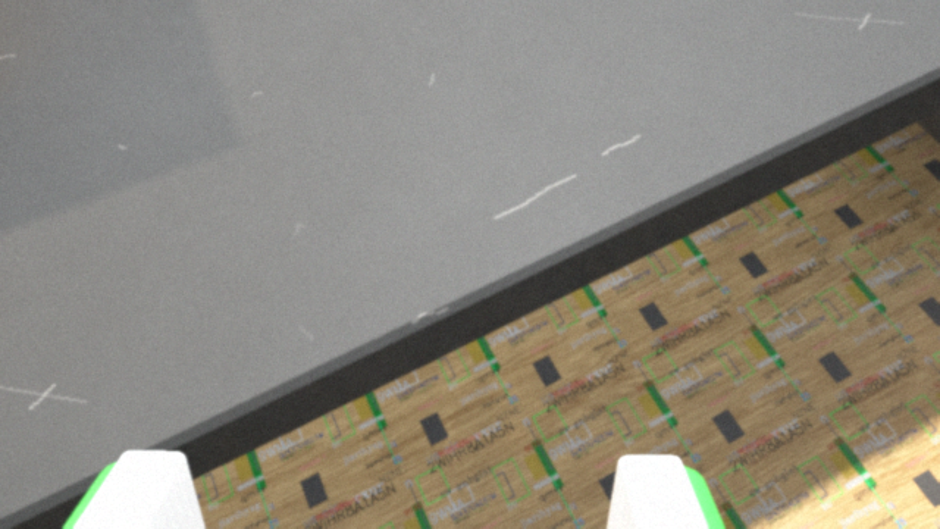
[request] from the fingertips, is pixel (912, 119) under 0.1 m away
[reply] no
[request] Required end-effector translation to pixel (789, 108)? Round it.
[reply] right: 0.09 m, up: 0.04 m, forward: 0.09 m
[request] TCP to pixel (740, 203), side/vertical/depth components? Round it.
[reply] right: 0.09 m, up: 0.01 m, forward: 0.10 m
